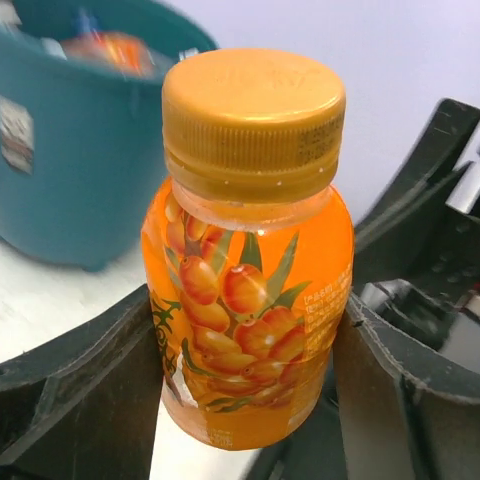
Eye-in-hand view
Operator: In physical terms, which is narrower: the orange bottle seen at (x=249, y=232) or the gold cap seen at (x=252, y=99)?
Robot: gold cap
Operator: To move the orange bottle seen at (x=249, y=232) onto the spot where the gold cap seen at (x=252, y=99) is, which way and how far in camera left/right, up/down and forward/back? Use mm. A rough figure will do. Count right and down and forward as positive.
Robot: [1, -25, -10]
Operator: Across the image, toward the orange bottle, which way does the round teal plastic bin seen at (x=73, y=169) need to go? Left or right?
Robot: right
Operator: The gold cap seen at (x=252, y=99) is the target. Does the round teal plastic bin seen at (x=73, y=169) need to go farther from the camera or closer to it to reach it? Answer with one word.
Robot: closer
